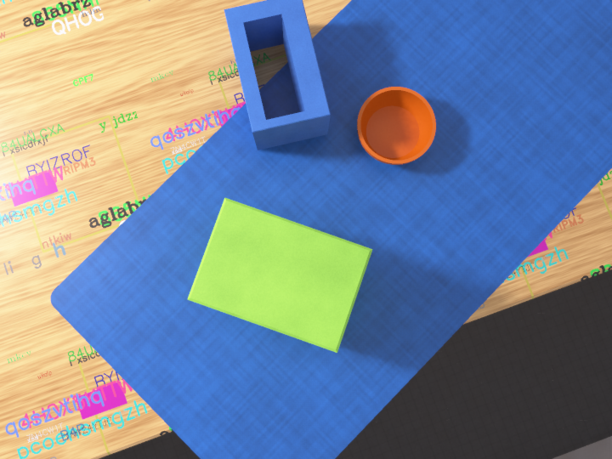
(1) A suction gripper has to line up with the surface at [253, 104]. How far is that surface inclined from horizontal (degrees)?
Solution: 0
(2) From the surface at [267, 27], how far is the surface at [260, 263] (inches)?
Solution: 6.4
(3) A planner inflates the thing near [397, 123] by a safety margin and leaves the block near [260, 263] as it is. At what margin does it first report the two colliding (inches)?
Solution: 2.5
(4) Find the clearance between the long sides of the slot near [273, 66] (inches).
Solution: 1.0
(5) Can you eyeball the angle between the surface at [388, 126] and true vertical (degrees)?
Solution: 90
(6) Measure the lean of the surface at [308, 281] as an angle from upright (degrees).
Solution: 90
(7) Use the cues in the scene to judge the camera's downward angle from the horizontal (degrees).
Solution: 84
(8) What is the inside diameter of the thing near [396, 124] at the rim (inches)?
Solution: 1.9
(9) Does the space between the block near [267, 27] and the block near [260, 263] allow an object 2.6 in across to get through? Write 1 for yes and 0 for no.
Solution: 0
